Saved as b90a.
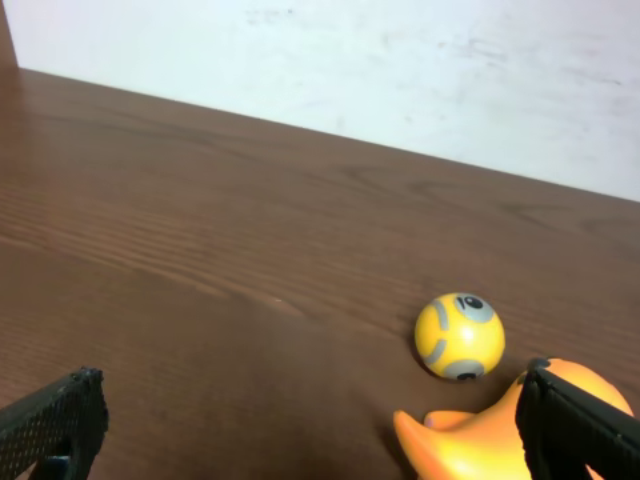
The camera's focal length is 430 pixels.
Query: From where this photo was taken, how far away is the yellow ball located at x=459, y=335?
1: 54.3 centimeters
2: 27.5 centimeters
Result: 2: 27.5 centimeters
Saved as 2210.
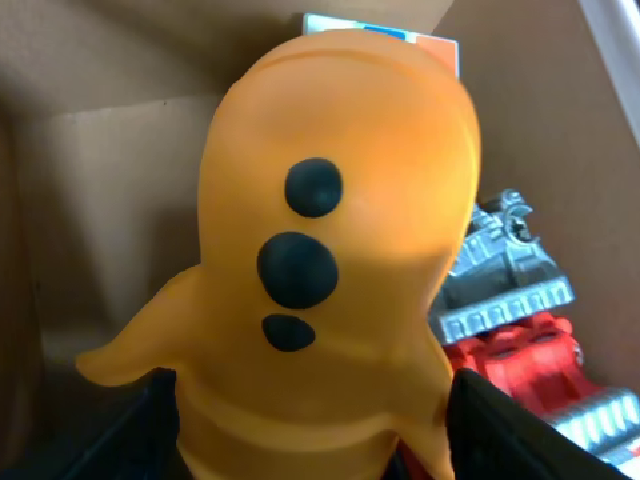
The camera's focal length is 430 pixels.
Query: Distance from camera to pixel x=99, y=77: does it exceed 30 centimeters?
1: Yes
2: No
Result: 2: No
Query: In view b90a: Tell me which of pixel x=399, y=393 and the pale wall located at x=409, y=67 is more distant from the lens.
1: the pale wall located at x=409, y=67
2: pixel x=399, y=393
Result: 1: the pale wall located at x=409, y=67
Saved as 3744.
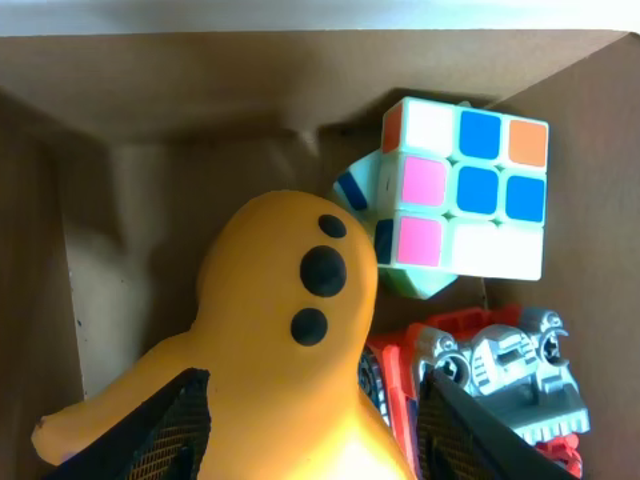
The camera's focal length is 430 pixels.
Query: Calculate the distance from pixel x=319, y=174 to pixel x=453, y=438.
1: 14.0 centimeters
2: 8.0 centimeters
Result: 1: 14.0 centimeters
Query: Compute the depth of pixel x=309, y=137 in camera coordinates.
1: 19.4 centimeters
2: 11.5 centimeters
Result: 1: 19.4 centimeters
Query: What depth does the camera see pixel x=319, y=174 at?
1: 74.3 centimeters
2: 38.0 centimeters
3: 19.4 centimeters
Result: 3: 19.4 centimeters
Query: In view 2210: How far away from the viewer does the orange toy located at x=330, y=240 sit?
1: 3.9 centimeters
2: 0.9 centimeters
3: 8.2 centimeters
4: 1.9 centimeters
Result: 3: 8.2 centimeters
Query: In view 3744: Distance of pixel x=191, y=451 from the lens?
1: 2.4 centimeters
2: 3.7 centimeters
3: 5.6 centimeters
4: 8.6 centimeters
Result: 4: 8.6 centimeters
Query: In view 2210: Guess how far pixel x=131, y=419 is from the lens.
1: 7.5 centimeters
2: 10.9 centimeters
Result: 1: 7.5 centimeters
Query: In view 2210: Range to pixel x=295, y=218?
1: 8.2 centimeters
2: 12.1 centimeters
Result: 1: 8.2 centimeters
